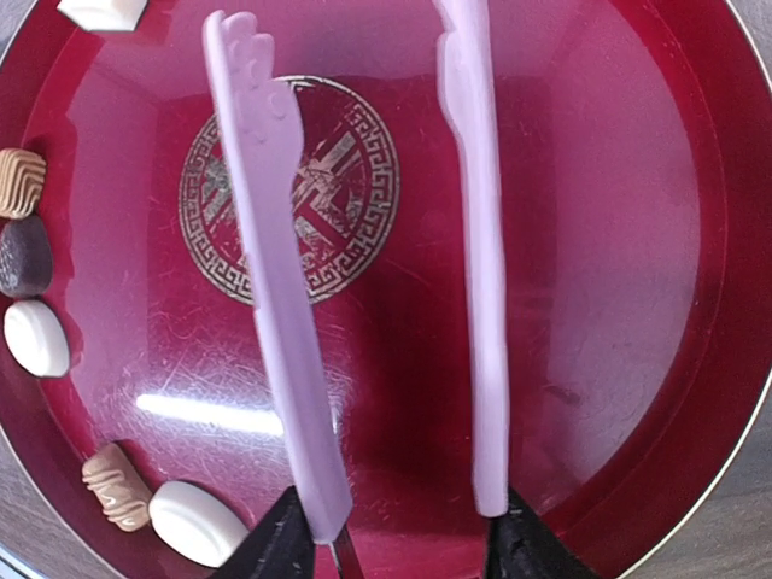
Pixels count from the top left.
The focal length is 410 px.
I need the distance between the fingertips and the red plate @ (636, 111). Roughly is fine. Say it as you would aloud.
five inches
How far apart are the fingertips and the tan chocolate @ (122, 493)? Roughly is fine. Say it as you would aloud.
four inches
